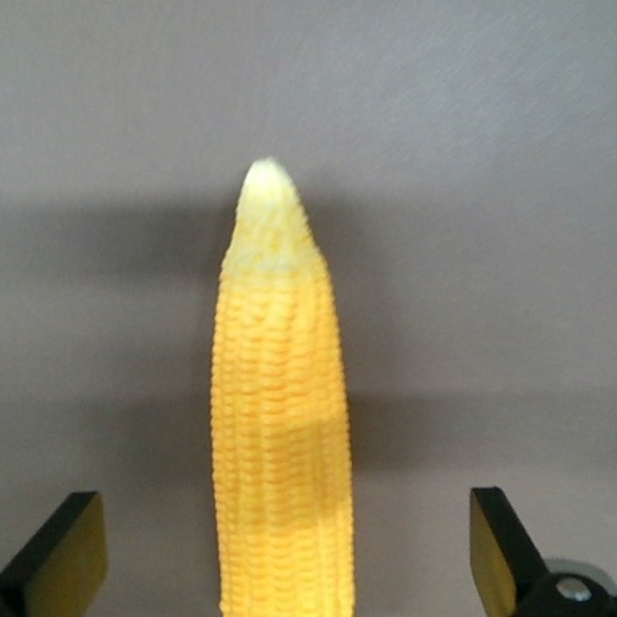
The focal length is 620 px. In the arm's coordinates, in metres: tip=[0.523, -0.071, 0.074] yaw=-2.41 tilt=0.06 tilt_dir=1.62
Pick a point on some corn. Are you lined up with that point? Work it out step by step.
Corn: pixel (281, 450)
Going straight down, the gripper lands at: (298, 445)
Gap right in the picture ≈ -0.005 m
Gap up in the picture ≈ -0.001 m
Picture right, in the arm's axes = (cos(yaw), sin(yaw)) = (cos(-2.41), sin(-2.41)) = (-0.744, -0.668)
Picture up, in the arm's axes = (-sin(yaw), cos(yaw)) = (0.668, -0.744)
Move = gap right × picture right + gap up × picture up = -0.005 × (-0.744, -0.668) + (-0.001) × (0.668, -0.744) = (0.003, 0.004) m
Goal = tip + move = (0.523, -0.071) + (0.003, 0.004) = (0.526, -0.067) m
Distance to move = √(0.003² + 0.004²) = 0.005 m
Lined up (within 0.02 m)? 0.005 < 0.02, so yes
